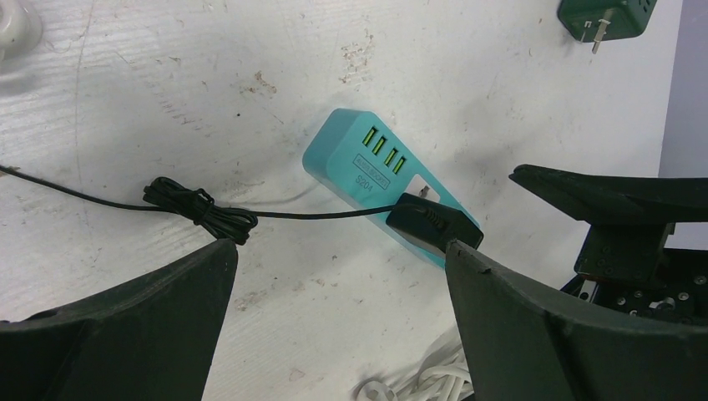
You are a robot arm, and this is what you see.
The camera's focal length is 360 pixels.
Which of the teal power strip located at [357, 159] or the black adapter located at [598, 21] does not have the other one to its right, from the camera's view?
the black adapter

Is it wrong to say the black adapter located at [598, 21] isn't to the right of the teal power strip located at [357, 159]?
yes

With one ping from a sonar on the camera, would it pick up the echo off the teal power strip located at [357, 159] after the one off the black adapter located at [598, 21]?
no

